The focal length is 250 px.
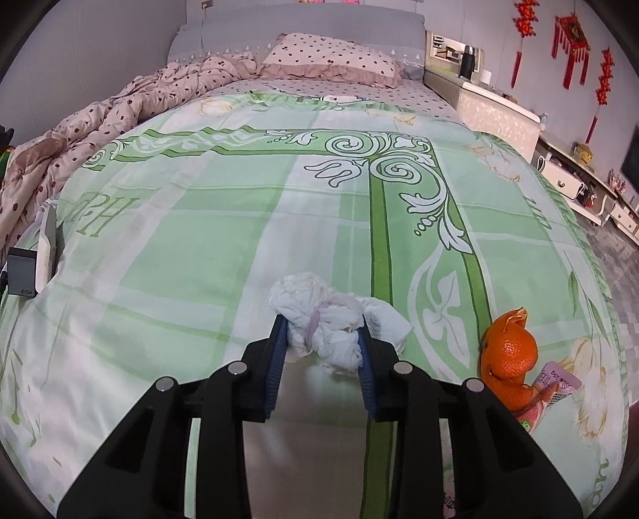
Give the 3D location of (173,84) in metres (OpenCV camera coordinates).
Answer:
(-0.757, -0.900, 0.851)

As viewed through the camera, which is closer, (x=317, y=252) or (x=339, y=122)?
(x=317, y=252)

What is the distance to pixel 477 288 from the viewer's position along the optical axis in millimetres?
172

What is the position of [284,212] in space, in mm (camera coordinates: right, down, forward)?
(-34, -44, 227)

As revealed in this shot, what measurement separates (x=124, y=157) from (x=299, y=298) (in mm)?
465

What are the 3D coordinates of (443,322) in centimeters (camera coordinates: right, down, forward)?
(8.9, 4.6, 15.7)

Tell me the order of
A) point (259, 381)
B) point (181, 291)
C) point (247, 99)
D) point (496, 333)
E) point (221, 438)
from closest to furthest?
1. point (221, 438)
2. point (259, 381)
3. point (496, 333)
4. point (181, 291)
5. point (247, 99)

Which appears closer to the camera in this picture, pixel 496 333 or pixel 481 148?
pixel 496 333

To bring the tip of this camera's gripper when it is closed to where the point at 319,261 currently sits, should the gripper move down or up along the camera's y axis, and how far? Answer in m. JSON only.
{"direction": "up", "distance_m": 0.033}

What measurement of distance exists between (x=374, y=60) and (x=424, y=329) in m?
1.364

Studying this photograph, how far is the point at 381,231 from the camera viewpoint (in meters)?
0.214

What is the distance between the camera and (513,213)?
0.227 m

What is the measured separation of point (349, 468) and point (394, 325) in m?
0.088

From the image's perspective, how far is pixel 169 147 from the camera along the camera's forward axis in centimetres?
32.9

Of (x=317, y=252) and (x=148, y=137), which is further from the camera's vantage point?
(x=148, y=137)

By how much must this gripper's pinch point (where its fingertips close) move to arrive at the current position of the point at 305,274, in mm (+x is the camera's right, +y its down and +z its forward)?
(-8, -27, 3)

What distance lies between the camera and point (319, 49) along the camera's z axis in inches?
39.17

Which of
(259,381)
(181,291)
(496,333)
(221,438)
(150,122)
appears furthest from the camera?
(150,122)

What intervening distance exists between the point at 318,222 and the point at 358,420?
16.4 centimetres

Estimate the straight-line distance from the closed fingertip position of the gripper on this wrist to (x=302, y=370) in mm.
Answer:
35

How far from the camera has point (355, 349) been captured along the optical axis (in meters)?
0.106

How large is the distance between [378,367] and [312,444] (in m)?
0.073

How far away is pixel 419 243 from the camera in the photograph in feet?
0.669

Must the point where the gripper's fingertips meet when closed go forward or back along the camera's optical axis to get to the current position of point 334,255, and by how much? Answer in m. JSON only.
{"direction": "forward", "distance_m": 0.065}

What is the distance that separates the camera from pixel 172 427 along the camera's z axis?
5.0cm

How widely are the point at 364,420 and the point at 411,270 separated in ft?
0.386

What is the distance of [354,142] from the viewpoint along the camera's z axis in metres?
0.330
